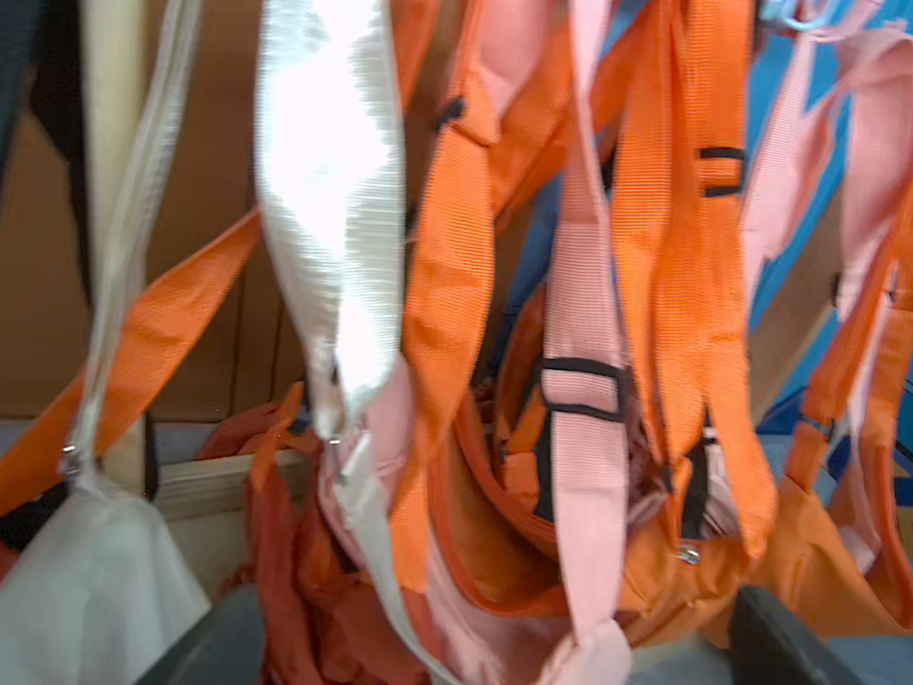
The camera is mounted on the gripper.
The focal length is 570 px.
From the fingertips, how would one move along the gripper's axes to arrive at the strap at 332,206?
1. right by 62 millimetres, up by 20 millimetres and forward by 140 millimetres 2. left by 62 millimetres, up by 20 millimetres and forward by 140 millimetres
2
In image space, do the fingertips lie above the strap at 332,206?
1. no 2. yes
1
